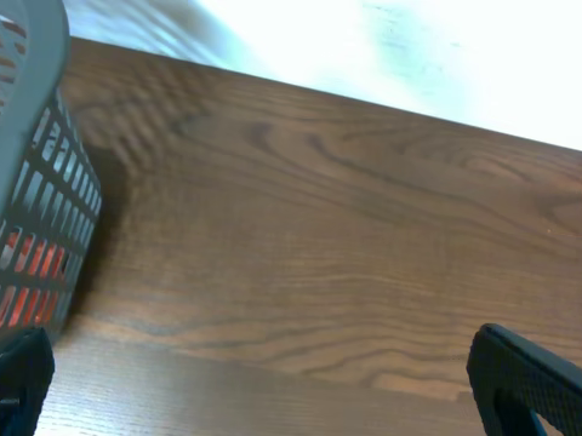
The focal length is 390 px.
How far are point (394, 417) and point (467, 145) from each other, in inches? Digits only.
13.8
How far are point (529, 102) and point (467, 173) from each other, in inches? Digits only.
4.1
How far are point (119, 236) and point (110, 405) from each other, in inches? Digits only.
7.0
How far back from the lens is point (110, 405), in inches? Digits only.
15.4
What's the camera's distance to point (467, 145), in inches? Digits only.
21.2
